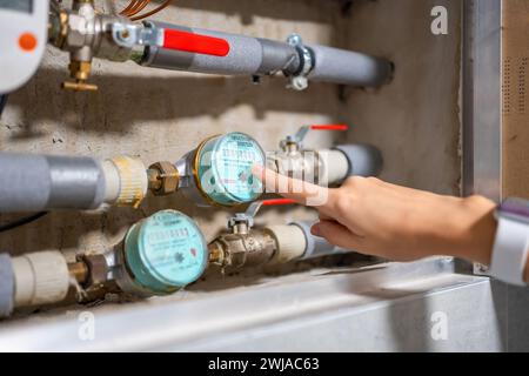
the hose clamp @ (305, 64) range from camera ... 912 millimeters
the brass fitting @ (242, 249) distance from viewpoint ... 842 millimeters
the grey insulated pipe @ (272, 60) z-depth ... 878 millimeters
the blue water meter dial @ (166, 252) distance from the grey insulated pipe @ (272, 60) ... 235 millimeters
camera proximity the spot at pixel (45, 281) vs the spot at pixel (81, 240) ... the spot at pixel (45, 281)
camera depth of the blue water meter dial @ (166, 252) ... 758 millimeters
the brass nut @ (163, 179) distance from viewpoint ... 810 millimeters
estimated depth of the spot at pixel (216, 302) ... 777 millimeters
